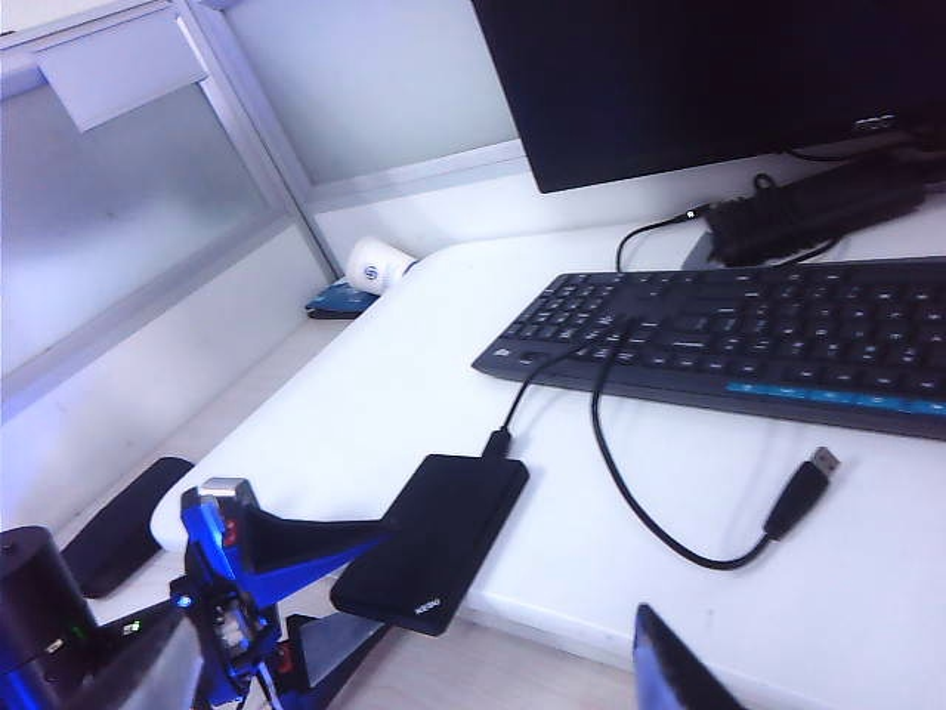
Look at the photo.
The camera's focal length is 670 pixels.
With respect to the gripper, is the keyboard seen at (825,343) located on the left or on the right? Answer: The keyboard seen at (825,343)? right.
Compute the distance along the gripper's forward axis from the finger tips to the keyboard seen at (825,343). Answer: 27.4cm ahead.
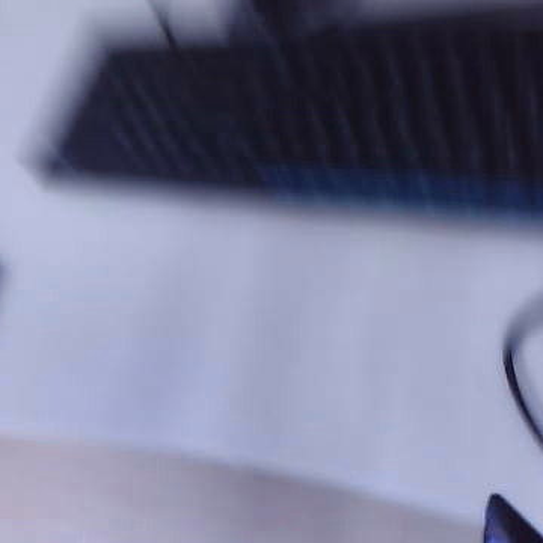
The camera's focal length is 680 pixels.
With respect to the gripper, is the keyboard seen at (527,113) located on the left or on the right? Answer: The keyboard seen at (527,113)? right.
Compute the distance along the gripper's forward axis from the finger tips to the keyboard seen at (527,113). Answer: 31.0cm ahead.
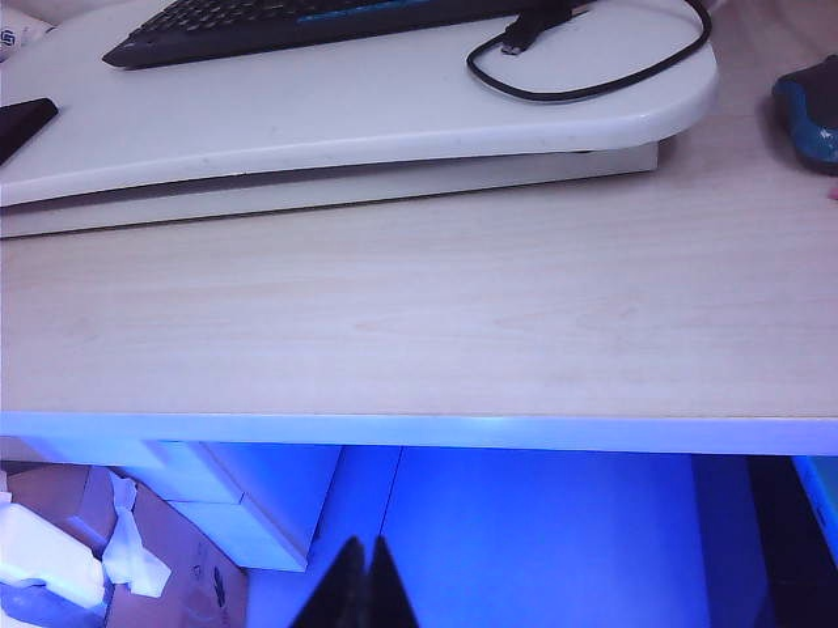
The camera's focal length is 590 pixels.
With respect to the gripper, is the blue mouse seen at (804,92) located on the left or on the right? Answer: The blue mouse seen at (804,92)? right.
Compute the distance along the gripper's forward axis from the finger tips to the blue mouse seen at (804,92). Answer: 27.4cm ahead.
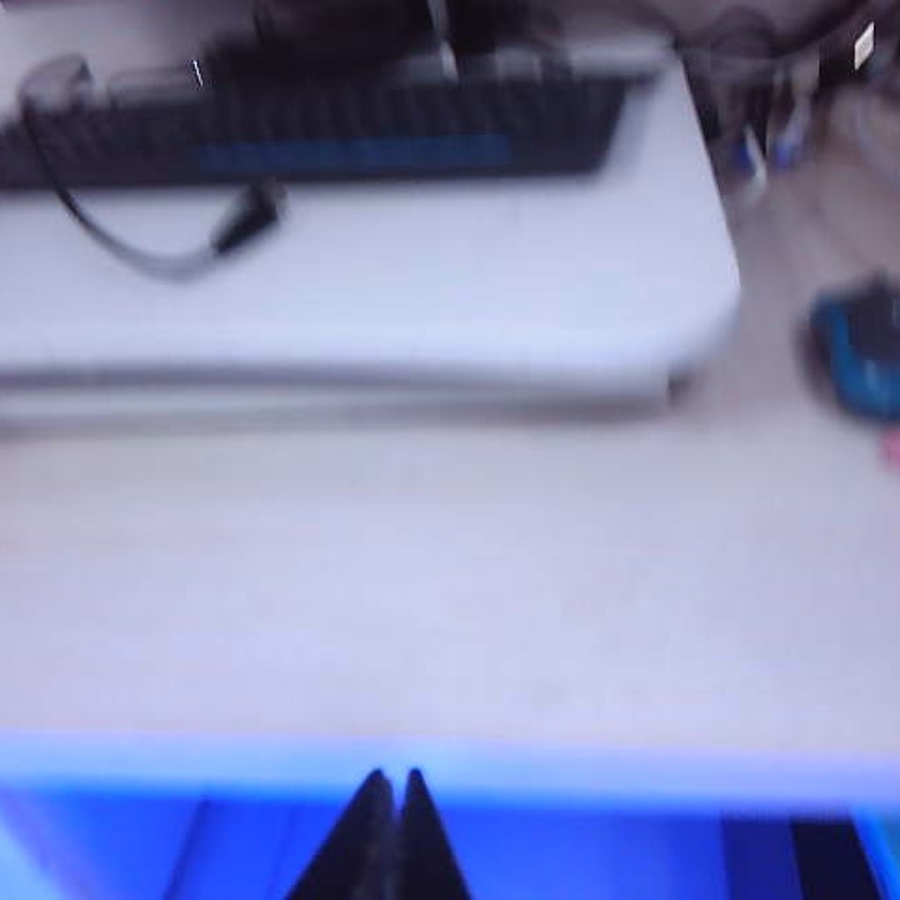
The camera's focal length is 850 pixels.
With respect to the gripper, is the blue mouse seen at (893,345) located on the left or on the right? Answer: The blue mouse seen at (893,345)? right.
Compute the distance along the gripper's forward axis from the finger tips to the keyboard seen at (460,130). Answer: 41.3cm ahead.
